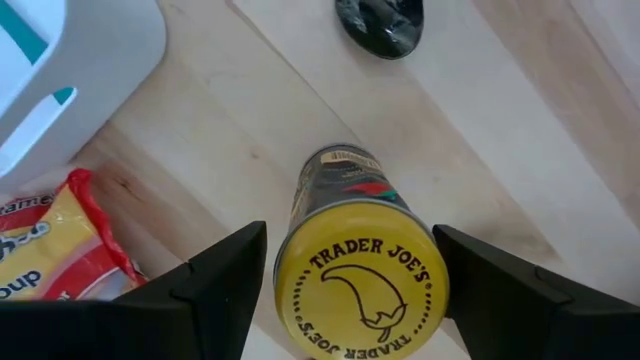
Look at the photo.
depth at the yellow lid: 8.2 cm
